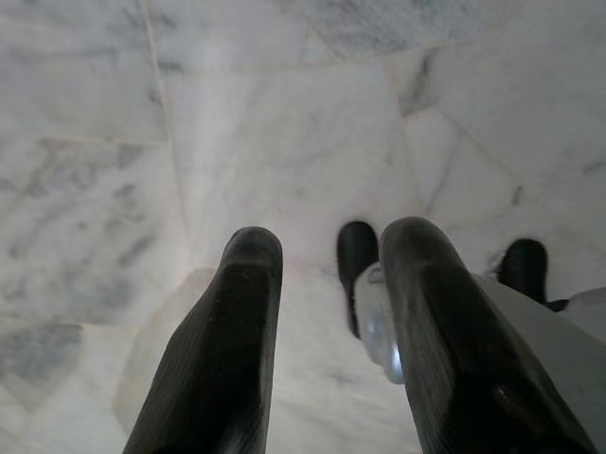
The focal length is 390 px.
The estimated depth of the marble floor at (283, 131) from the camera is 61.8cm.
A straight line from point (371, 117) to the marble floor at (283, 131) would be 14.3cm long.
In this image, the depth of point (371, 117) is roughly 61.4cm.
